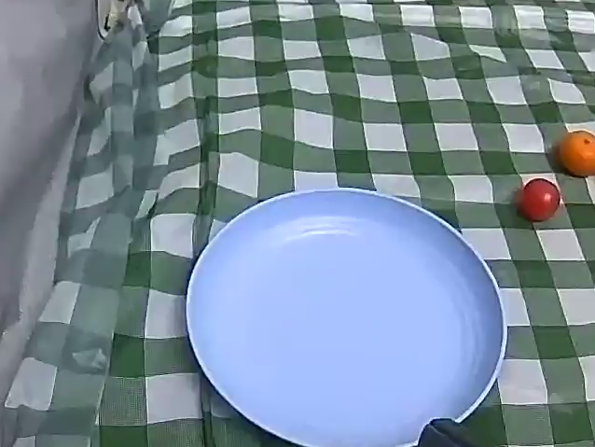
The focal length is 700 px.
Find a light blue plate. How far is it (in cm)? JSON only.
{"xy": [343, 317], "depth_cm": 43.4}
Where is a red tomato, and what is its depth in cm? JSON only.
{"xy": [540, 200], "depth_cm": 47.1}
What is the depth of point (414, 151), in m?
0.54
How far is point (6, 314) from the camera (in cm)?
42.0
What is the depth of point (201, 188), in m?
0.49
